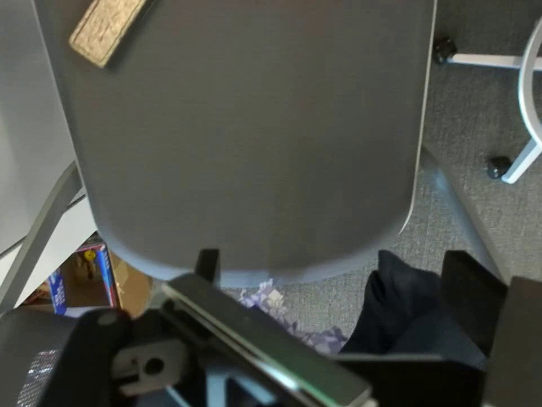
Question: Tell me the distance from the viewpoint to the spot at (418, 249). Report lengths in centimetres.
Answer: About 135.8 cm.

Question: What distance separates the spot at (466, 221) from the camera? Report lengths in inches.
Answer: About 19.0 in.

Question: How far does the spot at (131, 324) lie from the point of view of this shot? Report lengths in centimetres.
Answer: About 10.4 cm.

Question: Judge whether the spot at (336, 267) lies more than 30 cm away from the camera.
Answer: Yep.

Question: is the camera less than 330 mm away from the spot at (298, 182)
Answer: Nope.

